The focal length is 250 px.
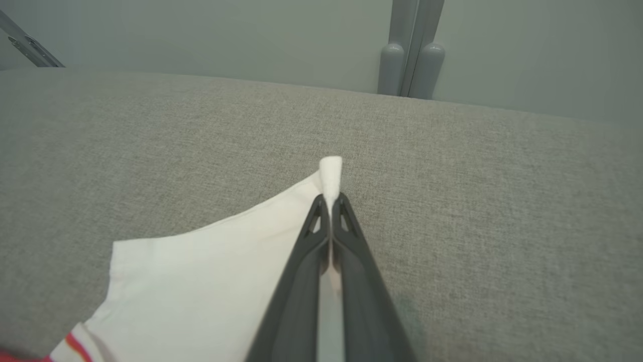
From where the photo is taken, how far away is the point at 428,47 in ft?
1.317

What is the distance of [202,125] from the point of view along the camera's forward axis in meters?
0.190

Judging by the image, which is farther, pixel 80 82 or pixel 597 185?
pixel 80 82

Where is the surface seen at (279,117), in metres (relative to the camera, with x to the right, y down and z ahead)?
(-0.032, -0.048, 0.190)

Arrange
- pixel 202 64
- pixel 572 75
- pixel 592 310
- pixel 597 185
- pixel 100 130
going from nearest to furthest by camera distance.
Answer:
1. pixel 592 310
2. pixel 597 185
3. pixel 100 130
4. pixel 572 75
5. pixel 202 64

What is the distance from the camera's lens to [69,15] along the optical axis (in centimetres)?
50.1

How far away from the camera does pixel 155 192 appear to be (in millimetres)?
156

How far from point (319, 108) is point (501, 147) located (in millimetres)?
129

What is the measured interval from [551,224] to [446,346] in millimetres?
88

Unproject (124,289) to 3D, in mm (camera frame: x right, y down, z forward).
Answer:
(-102, 56, 124)

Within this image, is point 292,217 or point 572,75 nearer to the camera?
point 292,217

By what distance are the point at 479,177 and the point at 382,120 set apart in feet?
0.245

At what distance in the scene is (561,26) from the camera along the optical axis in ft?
1.071

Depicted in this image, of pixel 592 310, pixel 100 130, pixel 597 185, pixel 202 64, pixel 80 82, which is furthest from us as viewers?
pixel 202 64

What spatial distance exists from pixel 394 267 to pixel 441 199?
0.050 m

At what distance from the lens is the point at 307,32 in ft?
1.396

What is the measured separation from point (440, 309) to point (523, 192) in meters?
0.087

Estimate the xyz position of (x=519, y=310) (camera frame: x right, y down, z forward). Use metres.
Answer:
(0.089, 0.059, 0.108)

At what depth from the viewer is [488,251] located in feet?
0.405

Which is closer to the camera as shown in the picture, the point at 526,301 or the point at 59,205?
the point at 526,301

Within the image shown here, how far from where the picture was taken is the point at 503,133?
0.170m

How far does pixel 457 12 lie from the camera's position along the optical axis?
0.351 metres

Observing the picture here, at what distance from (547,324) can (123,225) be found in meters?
0.225
